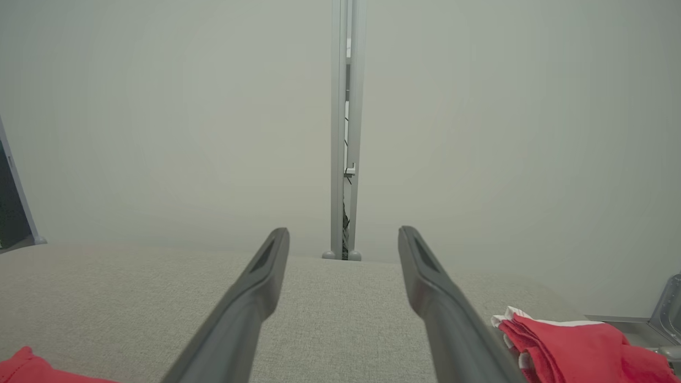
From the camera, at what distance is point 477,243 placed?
756mm

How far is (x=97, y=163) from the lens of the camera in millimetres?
759

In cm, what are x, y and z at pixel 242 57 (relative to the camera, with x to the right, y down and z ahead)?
(-24.5, -33.4, 66.4)

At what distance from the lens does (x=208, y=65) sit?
2.205 feet

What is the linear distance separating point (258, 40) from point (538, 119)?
2.328 feet

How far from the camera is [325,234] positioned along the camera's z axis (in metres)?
0.785

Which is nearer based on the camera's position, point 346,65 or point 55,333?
point 55,333

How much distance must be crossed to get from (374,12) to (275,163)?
443 millimetres

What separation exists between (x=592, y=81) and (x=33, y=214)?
162.6 cm

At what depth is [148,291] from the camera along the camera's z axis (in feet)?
1.242

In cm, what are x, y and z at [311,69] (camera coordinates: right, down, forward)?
(-7.2, -30.2, 66.6)

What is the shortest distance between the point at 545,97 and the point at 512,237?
366mm

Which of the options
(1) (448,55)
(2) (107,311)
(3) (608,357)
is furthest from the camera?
(1) (448,55)

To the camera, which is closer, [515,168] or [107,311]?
[107,311]

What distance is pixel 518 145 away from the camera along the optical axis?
672 millimetres

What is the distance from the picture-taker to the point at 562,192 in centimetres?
69.0

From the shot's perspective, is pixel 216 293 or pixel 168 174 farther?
pixel 168 174

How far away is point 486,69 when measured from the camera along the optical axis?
633 mm

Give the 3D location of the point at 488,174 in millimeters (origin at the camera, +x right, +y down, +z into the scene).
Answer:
(381, -43, 700)

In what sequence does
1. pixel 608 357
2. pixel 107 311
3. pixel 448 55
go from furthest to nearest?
pixel 448 55
pixel 107 311
pixel 608 357

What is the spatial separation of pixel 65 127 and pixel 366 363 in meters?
0.991

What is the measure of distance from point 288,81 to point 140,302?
551 millimetres

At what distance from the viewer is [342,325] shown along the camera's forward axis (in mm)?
324
